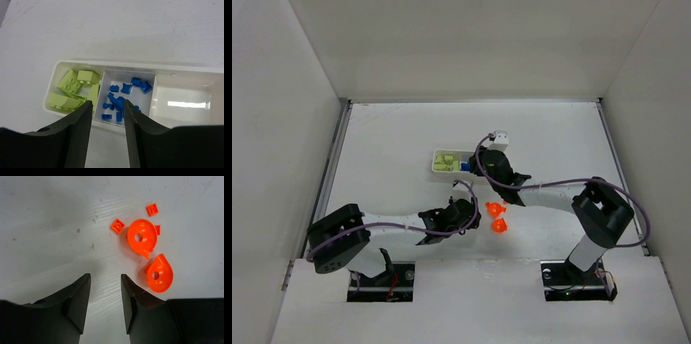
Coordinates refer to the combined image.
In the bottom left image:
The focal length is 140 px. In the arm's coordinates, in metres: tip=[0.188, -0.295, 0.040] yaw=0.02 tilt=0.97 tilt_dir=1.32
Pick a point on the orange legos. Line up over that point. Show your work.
Orange legos: pixel (142, 237)
Going straight down, the gripper lands at: (99, 275)
Error right in the image ≈ 0.063 m
Error up in the image ≈ 0.053 m
Image right, in the arm's axes = (cos(yaw), sin(yaw)) = (cos(0.02), sin(0.02)) = (1.000, 0.020)
Image up, in the arm's axes = (-sin(yaw), cos(yaw)) = (-0.020, 1.000)
Move = error right × image right + error up × image up = 0.063 × (1.000, 0.020) + 0.053 × (-0.020, 1.000) = (0.062, 0.054) m
Goal = tip + move = (0.188, -0.295) + (0.062, 0.054) = (0.250, -0.241) m
Length of the move = √(0.062² + 0.054²) = 0.082 m
Already lined up (within 0.02 m)? 0.082 ≥ 0.02, so no
